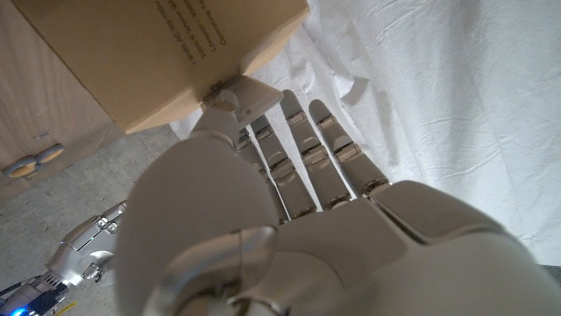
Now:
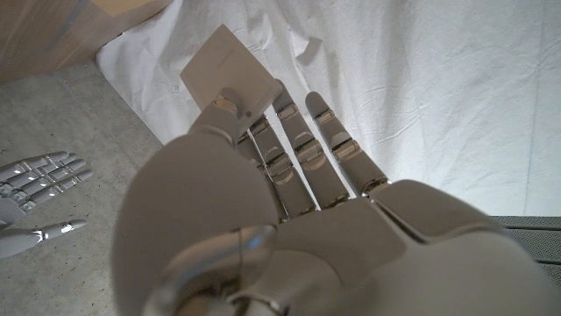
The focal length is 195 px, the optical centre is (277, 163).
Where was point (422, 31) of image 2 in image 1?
[497, 59]
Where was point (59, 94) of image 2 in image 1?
[139, 147]
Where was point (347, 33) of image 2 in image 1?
[398, 70]
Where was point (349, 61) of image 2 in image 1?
[402, 97]
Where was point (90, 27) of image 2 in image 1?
hidden
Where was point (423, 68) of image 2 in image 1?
[502, 97]
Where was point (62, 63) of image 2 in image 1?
hidden
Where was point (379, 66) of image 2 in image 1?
[441, 98]
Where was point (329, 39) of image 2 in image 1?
[377, 80]
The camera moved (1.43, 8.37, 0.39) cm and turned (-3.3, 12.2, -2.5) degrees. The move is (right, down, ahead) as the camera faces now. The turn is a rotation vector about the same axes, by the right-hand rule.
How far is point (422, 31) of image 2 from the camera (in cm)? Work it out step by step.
Same point in image 1: (497, 59)
Lens distortion: small, but non-square pixels can throw off triangulation
Depth ≈ 43.8 cm
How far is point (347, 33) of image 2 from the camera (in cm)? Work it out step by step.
Same point in image 1: (398, 70)
Lens distortion: small, but non-square pixels can throw off triangulation
Depth ≈ 50.2 cm
